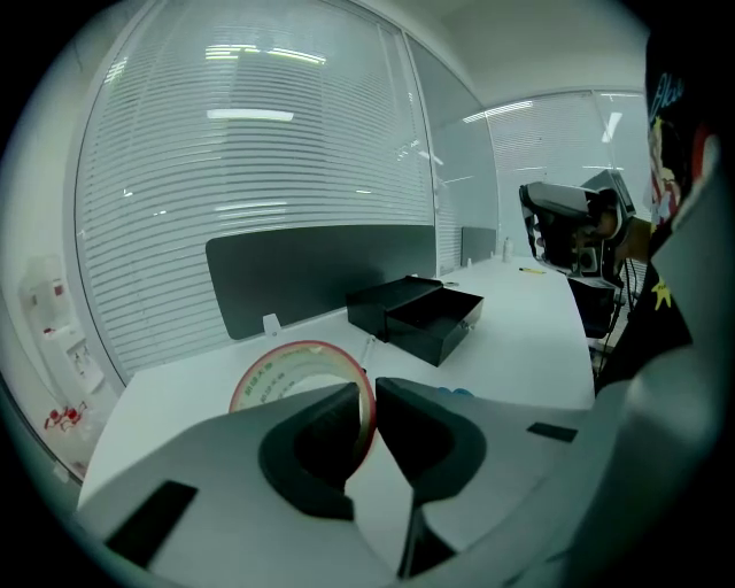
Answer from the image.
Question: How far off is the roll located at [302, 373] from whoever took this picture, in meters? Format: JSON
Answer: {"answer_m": 0.126}

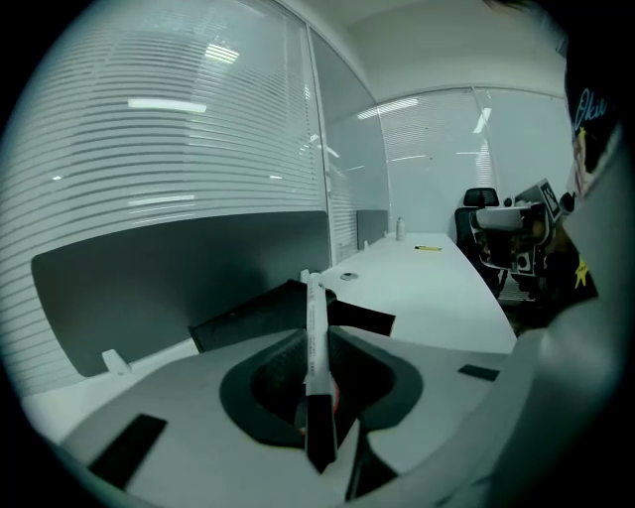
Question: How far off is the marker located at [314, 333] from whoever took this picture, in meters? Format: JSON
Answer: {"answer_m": 0.104}

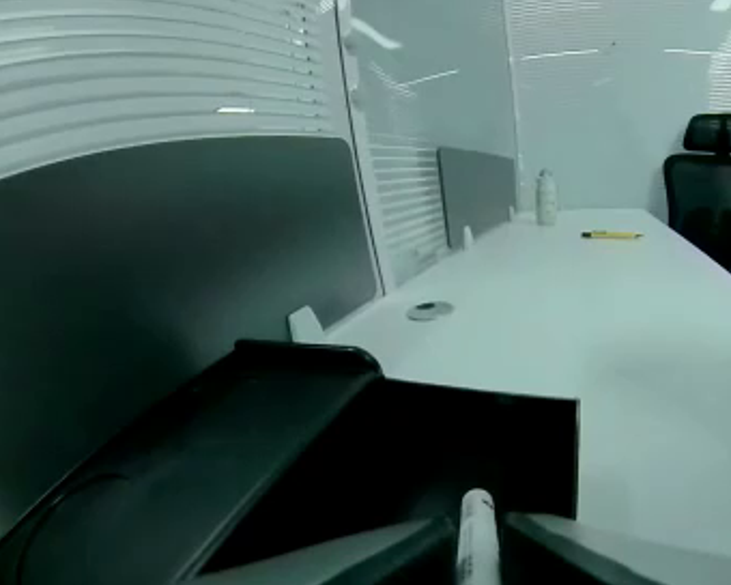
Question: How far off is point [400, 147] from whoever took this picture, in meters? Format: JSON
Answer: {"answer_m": 0.602}

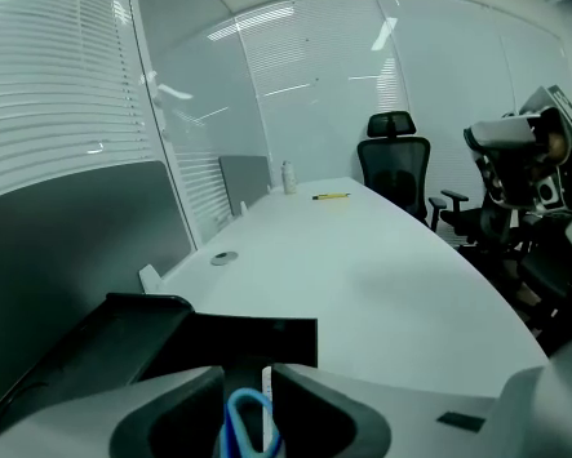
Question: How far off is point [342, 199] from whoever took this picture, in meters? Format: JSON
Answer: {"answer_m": 0.801}

